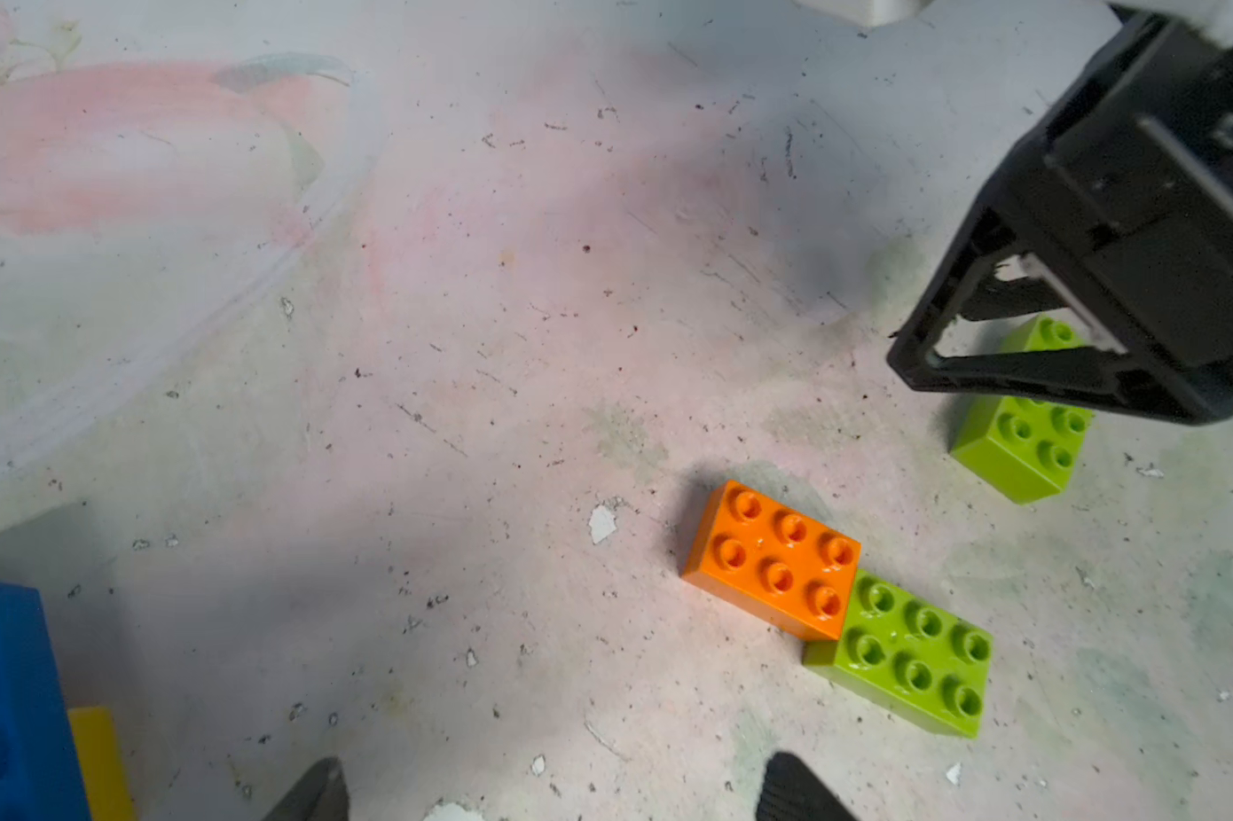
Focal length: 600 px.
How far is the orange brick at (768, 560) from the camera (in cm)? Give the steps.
Physical span ~ 4.8 cm
Edges: (700, 526), (845, 598)
Apparent span = sqrt((845 - 700)**2 + (598 - 526)**2) = 162 px
Distance = focal length * physical span / apparent span = 600 * 4.8 / 162 = 17.8 cm
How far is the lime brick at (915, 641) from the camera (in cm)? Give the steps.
Physical span ~ 3.3 cm
Edges: (883, 706), (934, 606)
Apparent span = sqrt((934 - 883)**2 + (706 - 606)**2) = 112 px
Distance = focal length * physical span / apparent span = 600 * 3.3 / 112 = 17.7 cm
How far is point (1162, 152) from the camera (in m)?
0.099
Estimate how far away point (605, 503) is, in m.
0.208
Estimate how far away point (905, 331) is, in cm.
17.9
